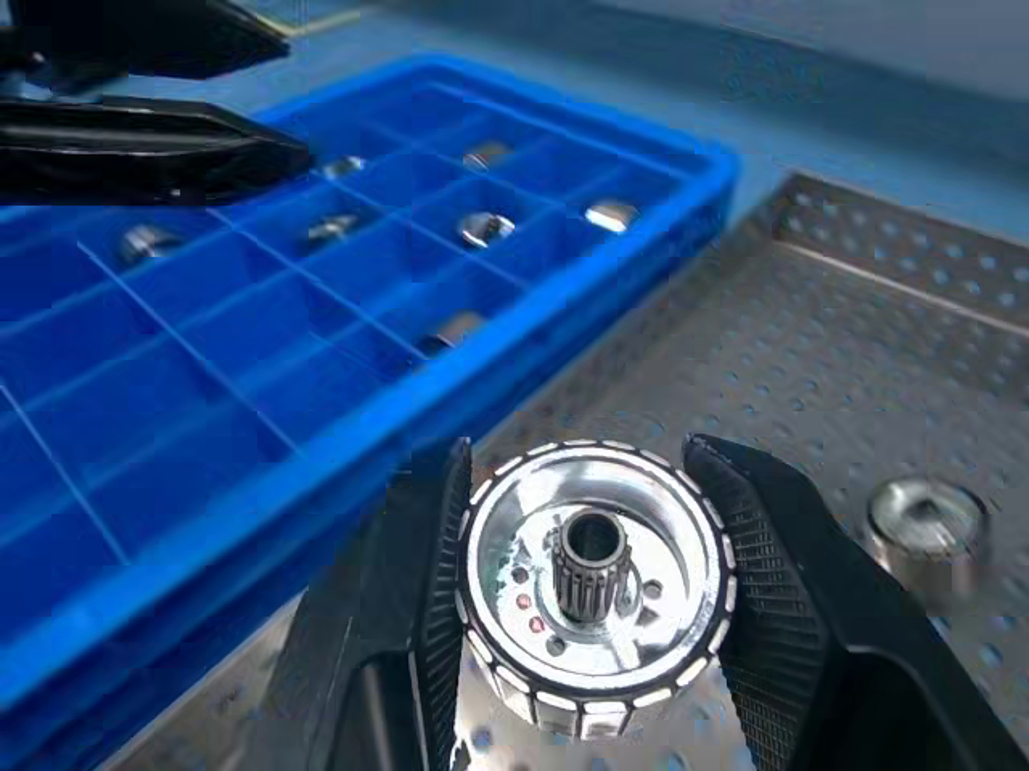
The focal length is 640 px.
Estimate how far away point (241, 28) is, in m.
0.187
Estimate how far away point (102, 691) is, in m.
0.168
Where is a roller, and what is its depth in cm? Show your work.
Position in the image: (590, 590)
Endpoints: (590, 738), (604, 443)
Span in the image = √((604 − 590)² + (738 − 443)²) = 295 px
True span ≈ 3.9 cm
Distance from the camera = focal length × true span ÷ span in the image = 640 × 3.9 ÷ 295 = 8.5 cm
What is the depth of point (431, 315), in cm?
30.0
